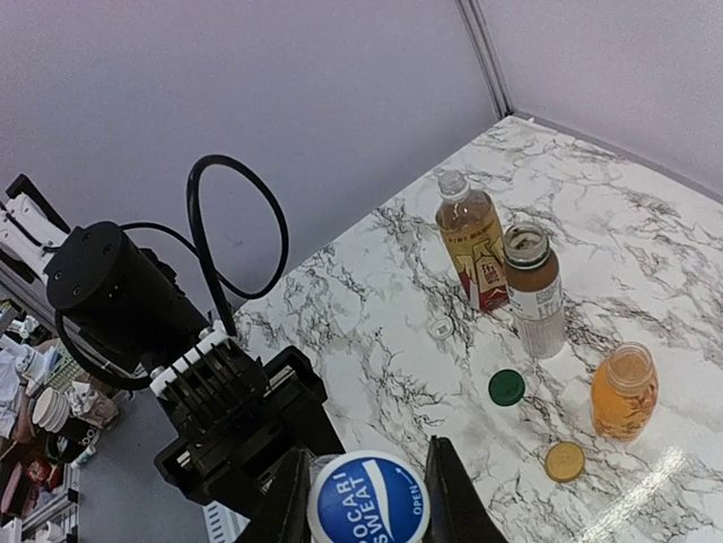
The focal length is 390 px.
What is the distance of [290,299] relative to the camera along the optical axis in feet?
2.200

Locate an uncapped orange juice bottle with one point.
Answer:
(624, 395)

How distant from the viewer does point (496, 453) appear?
13.66 inches

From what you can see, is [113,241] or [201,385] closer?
[201,385]

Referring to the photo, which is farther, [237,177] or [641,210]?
[237,177]

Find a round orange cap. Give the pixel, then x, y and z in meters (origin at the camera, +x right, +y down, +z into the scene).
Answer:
(564, 460), at (0.200, 0.181, 0.299)

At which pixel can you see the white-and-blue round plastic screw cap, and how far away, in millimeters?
[367, 500], 75 millimeters

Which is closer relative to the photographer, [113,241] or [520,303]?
[113,241]

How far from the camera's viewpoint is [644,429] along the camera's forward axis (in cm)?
28.1

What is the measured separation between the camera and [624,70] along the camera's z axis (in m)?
0.431

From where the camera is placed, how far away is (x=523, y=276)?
0.307 m

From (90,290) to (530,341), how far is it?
38.4cm

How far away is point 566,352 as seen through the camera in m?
0.379

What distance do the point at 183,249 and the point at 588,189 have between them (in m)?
0.695

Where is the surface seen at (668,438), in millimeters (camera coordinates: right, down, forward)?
(301, 161, 261)

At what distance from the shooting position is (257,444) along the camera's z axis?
175 millimetres

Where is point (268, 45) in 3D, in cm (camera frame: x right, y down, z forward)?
(-13.7, -36.5, 56.0)

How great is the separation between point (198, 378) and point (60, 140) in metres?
0.617

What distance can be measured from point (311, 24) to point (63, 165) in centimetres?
47.8

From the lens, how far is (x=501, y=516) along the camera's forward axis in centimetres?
30.1
